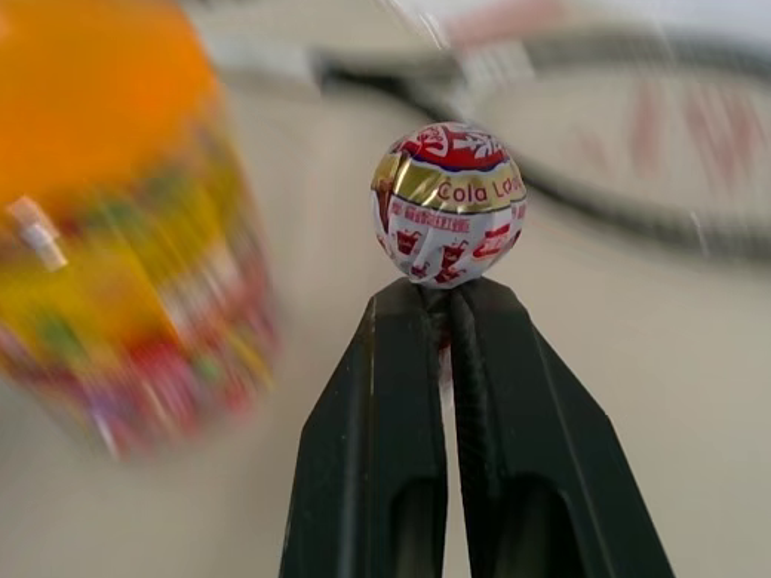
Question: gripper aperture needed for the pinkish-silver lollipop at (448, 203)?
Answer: The real-world width of the pinkish-silver lollipop at (448, 203) is close to 24mm.

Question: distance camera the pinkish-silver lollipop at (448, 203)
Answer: The distance between the lens and the pinkish-silver lollipop at (448, 203) is 83mm.

